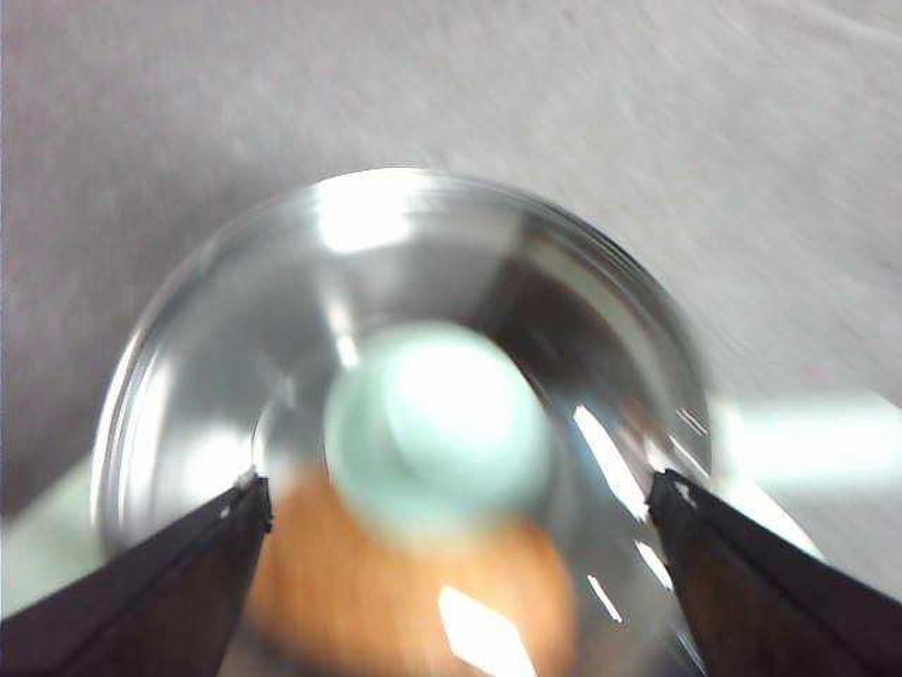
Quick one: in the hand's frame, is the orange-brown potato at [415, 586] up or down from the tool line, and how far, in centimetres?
Move 4.4 cm down.
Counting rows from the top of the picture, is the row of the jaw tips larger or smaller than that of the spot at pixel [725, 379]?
The row number is larger for the jaw tips.
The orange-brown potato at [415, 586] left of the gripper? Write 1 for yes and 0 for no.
1
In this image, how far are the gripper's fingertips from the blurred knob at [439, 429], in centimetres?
I estimate 1.8 cm.
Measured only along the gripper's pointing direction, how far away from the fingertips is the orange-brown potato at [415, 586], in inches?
Estimated 1.0 in.
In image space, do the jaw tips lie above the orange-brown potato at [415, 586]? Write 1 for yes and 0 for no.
1.
